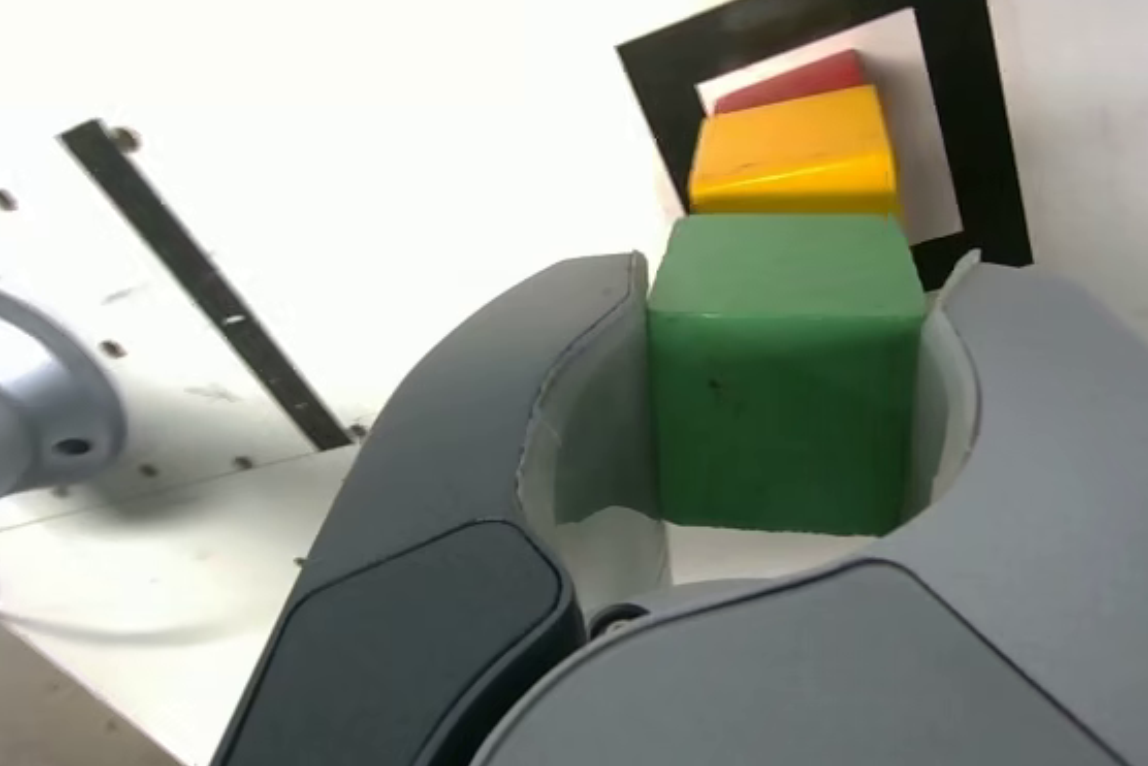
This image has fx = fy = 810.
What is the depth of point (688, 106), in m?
0.235
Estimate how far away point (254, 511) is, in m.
0.371
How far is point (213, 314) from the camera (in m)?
0.305
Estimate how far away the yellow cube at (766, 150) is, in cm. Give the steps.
True size: about 4.2 cm
Edge pixels: (696, 150), (890, 150)
Size in the image = 890 - 696 = 194 px
Distance from the camera = focal length * true size / size in the image = 810 * 4.2 / 194 = 17.5 cm
